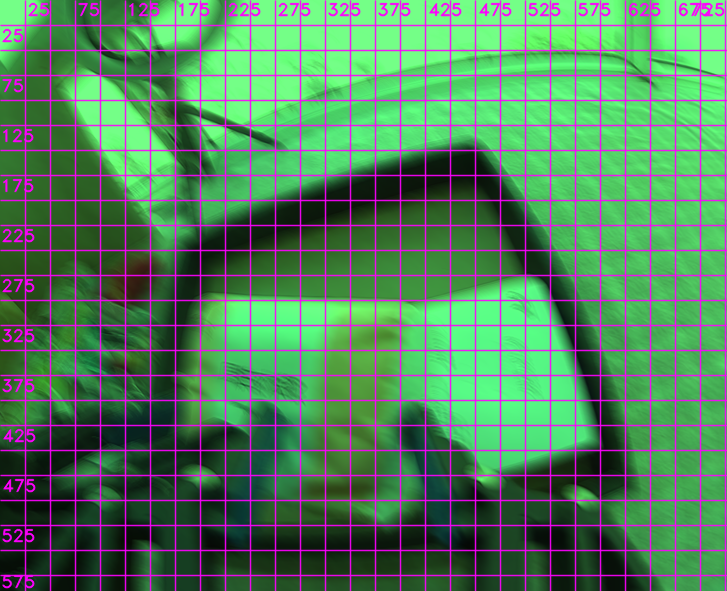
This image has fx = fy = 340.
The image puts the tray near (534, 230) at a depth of 9.2 inches.
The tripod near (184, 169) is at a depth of 15.8 inches.
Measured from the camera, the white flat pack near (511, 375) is 7.5 inches away.
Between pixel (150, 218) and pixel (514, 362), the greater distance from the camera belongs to pixel (150, 218).
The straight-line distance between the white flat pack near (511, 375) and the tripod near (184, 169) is 17.8 inches.
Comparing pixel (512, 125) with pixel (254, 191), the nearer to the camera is pixel (512, 125).
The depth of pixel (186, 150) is 15.4 inches.
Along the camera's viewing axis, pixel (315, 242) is 13.9 inches out.
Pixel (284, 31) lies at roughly 15.8 inches from the camera.
